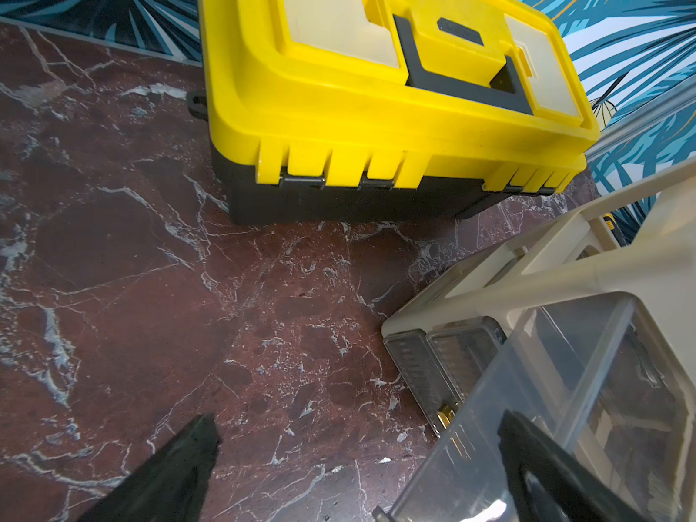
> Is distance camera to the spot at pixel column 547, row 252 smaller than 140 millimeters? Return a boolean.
false
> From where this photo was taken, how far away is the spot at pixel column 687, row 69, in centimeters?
around 50.9 centimeters
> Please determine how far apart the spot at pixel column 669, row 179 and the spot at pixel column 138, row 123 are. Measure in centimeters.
around 42.4 centimeters
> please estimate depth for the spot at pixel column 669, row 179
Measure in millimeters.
around 181 millimeters
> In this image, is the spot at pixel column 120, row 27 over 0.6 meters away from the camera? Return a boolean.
false
